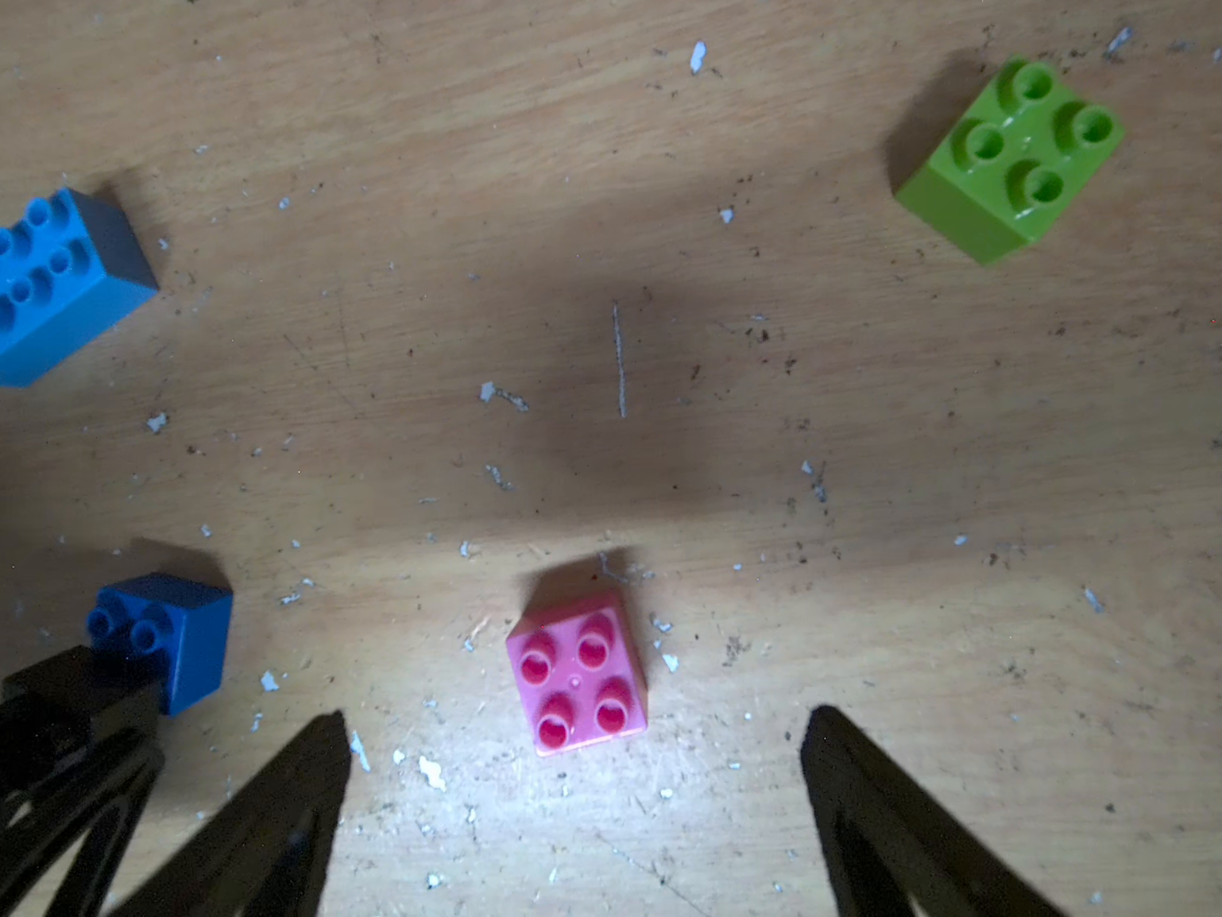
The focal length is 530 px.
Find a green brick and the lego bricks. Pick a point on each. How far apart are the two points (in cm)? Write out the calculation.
Green brick: at (1011, 158), depth ~ 12.9 cm
Lego bricks: at (576, 674), depth ~ 14.2 cm
Difference across the image ~ 16.1 cm
Depth difference = 14.2 - 12.9 = 1.3 cm
Straight-line distance = sqrt(difference across the image**2 + depth difference**2) = sqrt(16.1**2 + 1.3**2) = 16.2 cm
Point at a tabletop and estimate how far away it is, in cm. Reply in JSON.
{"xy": [696, 458], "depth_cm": 15.8}
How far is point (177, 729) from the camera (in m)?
0.182
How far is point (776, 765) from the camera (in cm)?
15.4
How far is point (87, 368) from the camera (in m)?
0.189
